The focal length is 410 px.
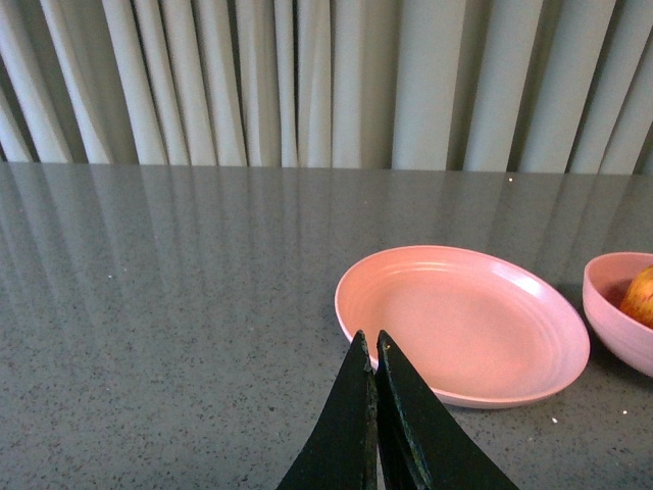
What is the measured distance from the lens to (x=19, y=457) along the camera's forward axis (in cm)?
23.8

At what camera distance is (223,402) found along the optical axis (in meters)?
0.274

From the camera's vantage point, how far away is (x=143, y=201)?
1.901 feet

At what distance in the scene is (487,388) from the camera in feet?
0.938

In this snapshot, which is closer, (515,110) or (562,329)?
(562,329)

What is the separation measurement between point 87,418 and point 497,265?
14.16 inches

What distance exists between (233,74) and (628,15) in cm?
58.6

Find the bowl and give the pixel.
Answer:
(612, 306)

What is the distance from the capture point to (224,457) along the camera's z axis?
24.0 centimetres

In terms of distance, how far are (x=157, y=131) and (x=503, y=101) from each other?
1.890 ft

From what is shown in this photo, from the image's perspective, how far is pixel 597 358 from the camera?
12.49 inches

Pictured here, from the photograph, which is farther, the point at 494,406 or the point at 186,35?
the point at 186,35

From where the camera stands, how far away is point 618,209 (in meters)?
0.585

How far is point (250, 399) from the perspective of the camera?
277mm

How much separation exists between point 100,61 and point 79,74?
0.126 ft

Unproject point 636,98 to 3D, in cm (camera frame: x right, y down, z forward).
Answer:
(49.3, -24.2, 64.2)

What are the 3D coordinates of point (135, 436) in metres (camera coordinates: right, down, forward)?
(-0.119, 0.115, 0.251)
